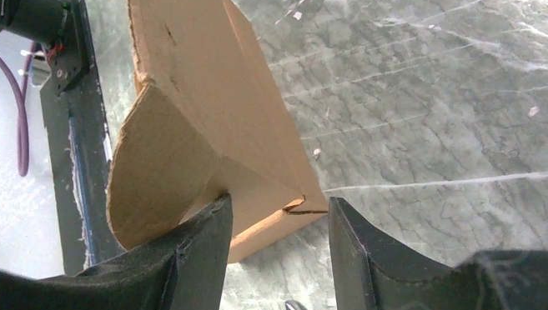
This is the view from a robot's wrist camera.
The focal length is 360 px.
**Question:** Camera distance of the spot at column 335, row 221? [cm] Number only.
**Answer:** 11.9

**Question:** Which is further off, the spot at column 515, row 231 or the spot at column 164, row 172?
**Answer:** spot at column 515, row 231

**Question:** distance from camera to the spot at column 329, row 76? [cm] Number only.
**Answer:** 25.9

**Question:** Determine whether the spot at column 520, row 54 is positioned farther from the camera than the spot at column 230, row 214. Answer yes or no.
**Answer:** yes

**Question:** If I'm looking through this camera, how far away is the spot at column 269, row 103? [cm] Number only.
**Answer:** 23.5

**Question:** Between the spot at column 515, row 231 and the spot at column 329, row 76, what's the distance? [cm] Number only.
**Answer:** 15.1

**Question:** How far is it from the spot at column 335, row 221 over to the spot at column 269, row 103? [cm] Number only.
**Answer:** 13.0

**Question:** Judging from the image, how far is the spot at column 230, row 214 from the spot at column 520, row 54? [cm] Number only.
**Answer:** 17.7

